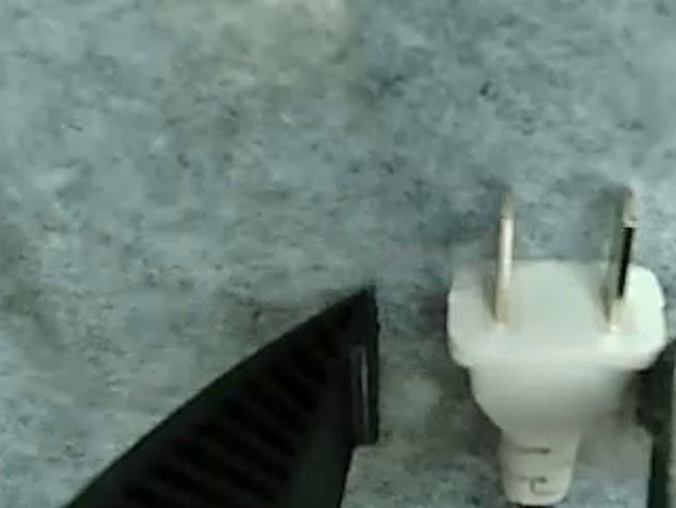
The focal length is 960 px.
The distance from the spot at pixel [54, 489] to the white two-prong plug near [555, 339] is 11.0 cm.
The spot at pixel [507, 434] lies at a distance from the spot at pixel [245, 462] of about 4.1 cm.
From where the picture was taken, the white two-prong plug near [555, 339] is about 11.6 cm away.
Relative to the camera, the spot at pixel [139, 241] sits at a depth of 13.7 cm.
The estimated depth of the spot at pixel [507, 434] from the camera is 12.8 cm.
